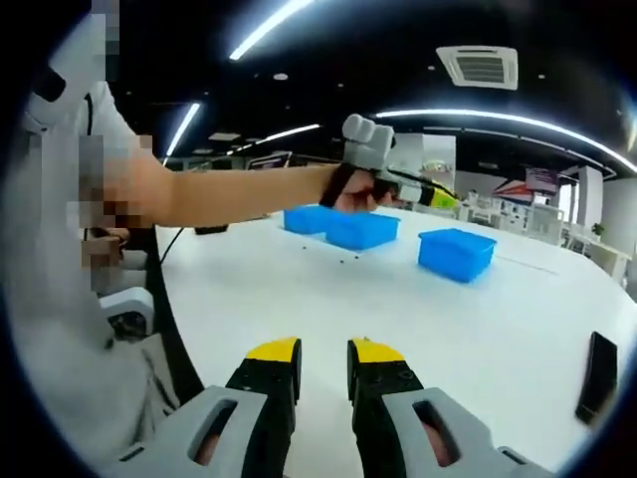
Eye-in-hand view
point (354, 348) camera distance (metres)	0.10
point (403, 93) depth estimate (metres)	2.67
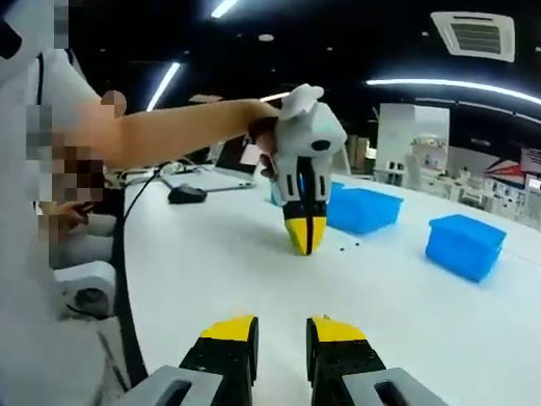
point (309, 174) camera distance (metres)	0.29
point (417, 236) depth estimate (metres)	0.35
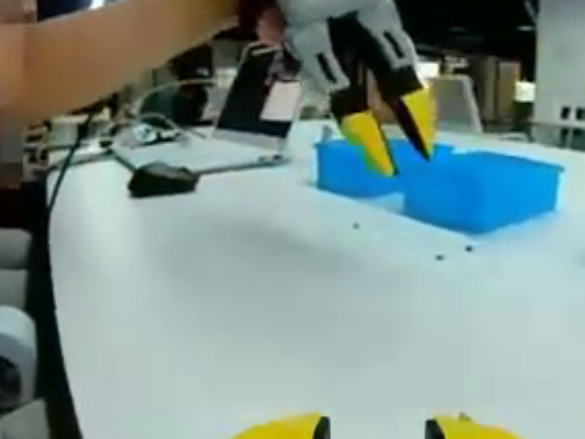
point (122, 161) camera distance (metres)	0.83
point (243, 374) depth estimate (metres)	0.20
